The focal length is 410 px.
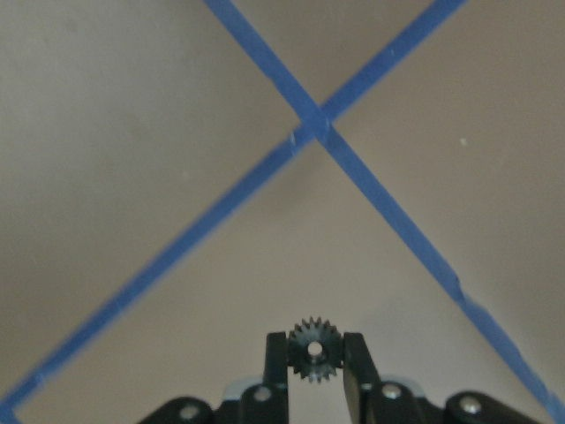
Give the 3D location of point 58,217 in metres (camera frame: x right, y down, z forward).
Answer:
(-0.119, 0.003, 0.216)

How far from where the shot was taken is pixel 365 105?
0.660ft

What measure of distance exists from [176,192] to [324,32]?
0.353 feet

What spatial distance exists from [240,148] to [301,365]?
112 mm

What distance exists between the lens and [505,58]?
19.5cm

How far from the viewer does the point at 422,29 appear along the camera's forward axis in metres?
0.194

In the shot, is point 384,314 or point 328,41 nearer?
point 328,41

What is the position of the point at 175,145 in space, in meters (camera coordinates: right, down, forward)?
(-0.055, -0.034, 0.208)

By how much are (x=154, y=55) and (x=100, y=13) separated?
3.2cm

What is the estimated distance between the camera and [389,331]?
22.0cm

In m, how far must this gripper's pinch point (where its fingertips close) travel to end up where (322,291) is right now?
0.060

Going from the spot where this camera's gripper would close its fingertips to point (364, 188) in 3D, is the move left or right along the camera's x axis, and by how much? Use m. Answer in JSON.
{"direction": "right", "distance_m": 0.029}

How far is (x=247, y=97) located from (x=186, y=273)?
0.097m

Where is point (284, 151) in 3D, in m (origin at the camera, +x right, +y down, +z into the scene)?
(0.000, -0.030, 0.206)

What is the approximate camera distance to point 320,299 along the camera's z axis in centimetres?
21.9

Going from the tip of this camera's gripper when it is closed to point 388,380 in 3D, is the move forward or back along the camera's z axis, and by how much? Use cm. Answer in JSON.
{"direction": "back", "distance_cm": 4.5}

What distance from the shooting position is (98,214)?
215 mm

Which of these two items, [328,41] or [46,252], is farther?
[46,252]

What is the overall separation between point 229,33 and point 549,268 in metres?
0.201

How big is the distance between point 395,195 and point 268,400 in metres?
0.129

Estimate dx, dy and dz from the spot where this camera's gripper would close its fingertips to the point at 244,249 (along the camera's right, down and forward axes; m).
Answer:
(-0.033, -0.038, 0.055)

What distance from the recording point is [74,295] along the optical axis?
8.80 inches

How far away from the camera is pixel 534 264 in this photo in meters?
0.211

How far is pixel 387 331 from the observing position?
0.221m
